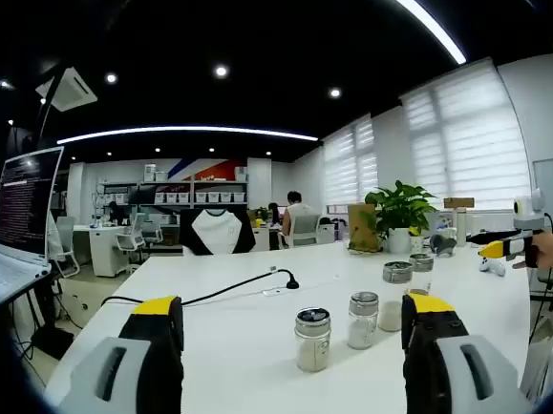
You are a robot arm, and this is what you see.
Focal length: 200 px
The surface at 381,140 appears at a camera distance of 2.78 m.
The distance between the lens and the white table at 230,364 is 0.22 m.
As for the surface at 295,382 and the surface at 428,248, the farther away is the surface at 428,248.
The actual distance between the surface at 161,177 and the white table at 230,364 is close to 5.29 m.
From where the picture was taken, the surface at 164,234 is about 4.20 m away.
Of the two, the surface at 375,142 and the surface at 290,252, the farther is the surface at 375,142.
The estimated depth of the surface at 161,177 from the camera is 4.54 m.
